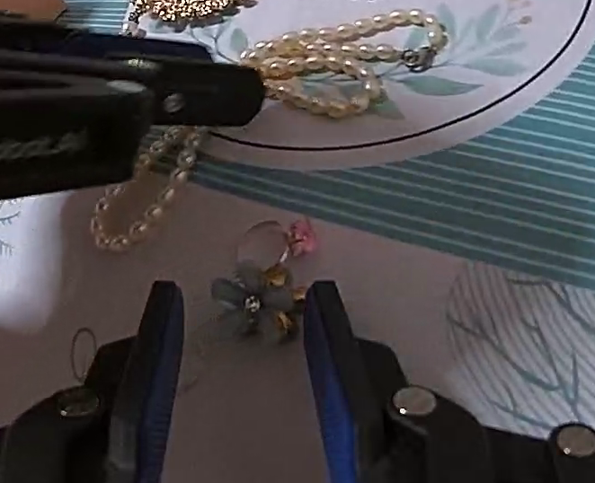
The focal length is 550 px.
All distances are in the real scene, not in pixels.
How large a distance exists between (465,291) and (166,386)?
0.072 metres

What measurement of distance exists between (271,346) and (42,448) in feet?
0.239

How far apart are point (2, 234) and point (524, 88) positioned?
183 mm

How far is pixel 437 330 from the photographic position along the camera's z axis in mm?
126

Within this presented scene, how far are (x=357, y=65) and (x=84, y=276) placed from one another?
0.110 m

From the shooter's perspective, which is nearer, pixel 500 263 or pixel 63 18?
pixel 500 263

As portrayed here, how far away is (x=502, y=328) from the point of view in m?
0.121

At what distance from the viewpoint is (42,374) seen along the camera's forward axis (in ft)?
0.491

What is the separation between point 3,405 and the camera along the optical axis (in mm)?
148

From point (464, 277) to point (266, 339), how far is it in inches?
2.00

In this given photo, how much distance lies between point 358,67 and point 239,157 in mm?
48

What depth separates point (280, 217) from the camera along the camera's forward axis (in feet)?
0.498

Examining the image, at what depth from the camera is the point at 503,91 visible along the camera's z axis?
0.490 ft

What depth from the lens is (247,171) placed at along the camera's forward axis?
0.533ft

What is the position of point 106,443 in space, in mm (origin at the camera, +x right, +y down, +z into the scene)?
(-28, 32, 77)

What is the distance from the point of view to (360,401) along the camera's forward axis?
8.6cm

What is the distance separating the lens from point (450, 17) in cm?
16.8

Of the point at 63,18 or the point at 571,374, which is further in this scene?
the point at 63,18

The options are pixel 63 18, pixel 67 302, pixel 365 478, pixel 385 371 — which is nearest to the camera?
pixel 365 478

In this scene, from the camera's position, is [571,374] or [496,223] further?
[496,223]

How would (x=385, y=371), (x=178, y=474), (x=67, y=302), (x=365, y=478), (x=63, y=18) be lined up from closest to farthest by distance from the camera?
(x=365, y=478) < (x=385, y=371) < (x=178, y=474) < (x=67, y=302) < (x=63, y=18)

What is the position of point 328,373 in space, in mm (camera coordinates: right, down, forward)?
(6, 24, 97)

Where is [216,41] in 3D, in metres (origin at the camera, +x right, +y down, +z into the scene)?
(-0.030, -0.075, 0.194)
